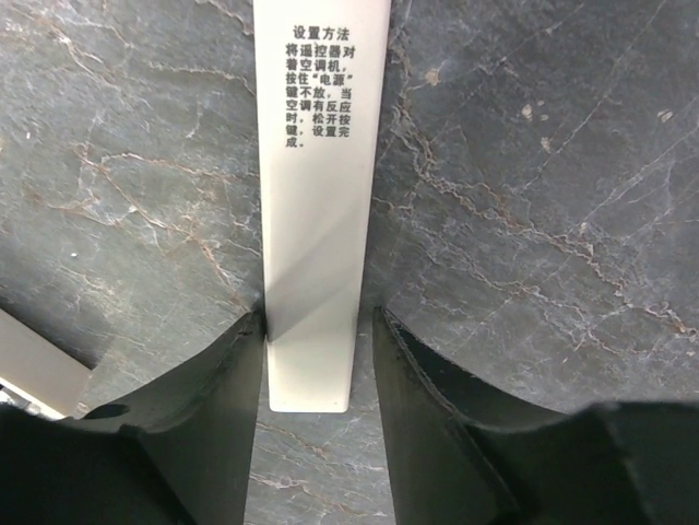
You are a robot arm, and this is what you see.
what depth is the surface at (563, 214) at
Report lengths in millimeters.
Somewhere near 136 millimeters.
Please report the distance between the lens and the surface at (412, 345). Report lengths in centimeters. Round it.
Depth: 11 centimeters.
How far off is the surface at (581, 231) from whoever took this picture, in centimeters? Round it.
I'd say 14 centimeters.
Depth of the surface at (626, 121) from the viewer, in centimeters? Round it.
Somewhere near 12 centimeters.
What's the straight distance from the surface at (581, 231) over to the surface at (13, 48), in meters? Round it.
My estimate is 0.15 meters.
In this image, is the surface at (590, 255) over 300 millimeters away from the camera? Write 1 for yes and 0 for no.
0
